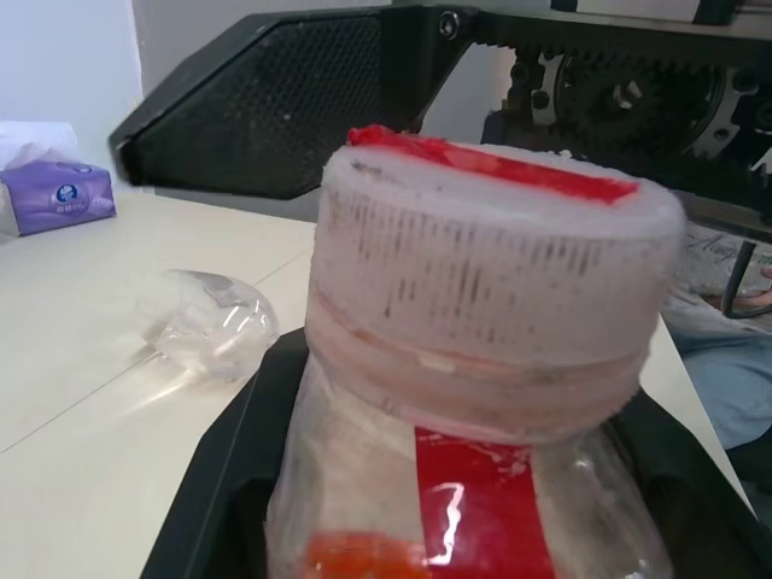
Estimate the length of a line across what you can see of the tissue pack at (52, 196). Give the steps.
Real size ≈ 7.7 cm
Edge pixels: (46, 162), (59, 227)
Size in the image = √((59 − 46)² + (227 − 162)²) = 66 px
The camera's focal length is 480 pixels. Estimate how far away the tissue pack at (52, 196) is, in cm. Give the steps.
Depth = focal length × real size ÷ size in the image = 480 × 7.7 ÷ 66 = 56.0 cm
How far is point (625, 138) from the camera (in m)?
0.107
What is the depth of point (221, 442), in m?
0.062
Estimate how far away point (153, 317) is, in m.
0.316
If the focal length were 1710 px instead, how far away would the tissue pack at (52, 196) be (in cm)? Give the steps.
Depth = focal length × real size ÷ size in the image = 1710 × 7.7 ÷ 66 = 199.5 cm
